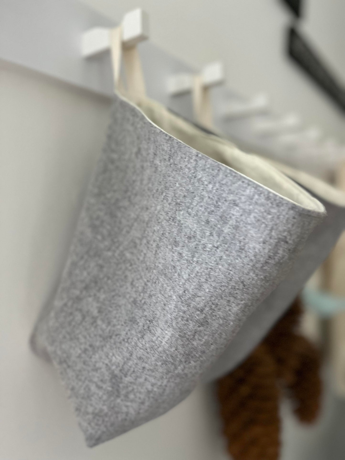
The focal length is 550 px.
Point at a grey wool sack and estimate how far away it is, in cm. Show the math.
Pixel: (163, 265)
Endpoints: (86, 442), (224, 146)
Apparent size = sqrt((224 - 86)^2 + (442 - 146)^2) = 327 px
Actual size ≈ 23.8 cm
Distance = focal length * actual size / apparent size = 550 * 23.8 / 327 = 40.0 cm
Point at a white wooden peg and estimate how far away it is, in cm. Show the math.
Pixel: (129, 33)
Endpoints: (81, 48), (148, 21)
Apparent size = sqrt((148 - 81)^2 + (48 - 21)^2) = 72 px
Actual size ≈ 5.9 cm
Distance = focal length * actual size / apparent size = 550 * 5.9 / 72 = 45.1 cm
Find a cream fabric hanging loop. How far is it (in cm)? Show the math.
Pixel: (129, 66)
Endpoints: (115, 28), (136, 98)
Apparent size = sqrt((136 - 115)^2 + (98 - 28)^2) = 73 px
Actual size ≈ 6.4 cm
Distance = focal length * actual size / apparent size = 550 * 6.4 / 73 = 48.2 cm
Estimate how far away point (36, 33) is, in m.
0.445
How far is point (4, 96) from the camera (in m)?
0.446
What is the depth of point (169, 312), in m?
0.384
